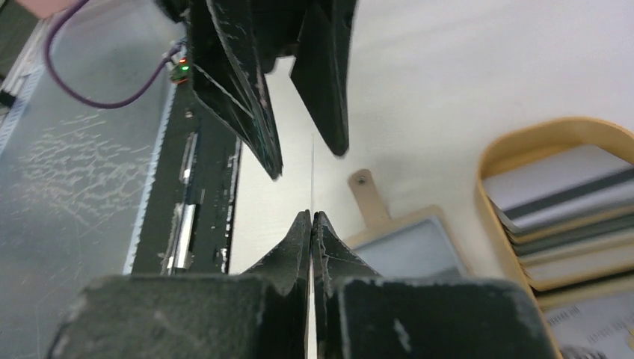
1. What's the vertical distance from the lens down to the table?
27.0 cm
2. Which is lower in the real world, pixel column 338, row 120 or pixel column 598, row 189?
pixel column 598, row 189
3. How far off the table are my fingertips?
13.7 cm
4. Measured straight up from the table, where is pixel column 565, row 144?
1.8 cm
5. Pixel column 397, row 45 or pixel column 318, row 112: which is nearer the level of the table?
pixel column 397, row 45
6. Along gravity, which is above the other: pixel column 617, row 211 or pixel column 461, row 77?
pixel column 617, row 211
